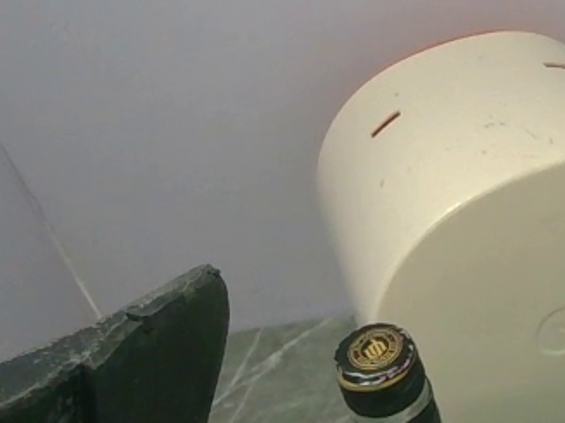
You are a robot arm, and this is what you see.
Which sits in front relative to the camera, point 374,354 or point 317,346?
point 374,354

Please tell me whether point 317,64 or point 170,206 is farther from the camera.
point 170,206

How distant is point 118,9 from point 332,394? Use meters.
0.339

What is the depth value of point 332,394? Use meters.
0.616

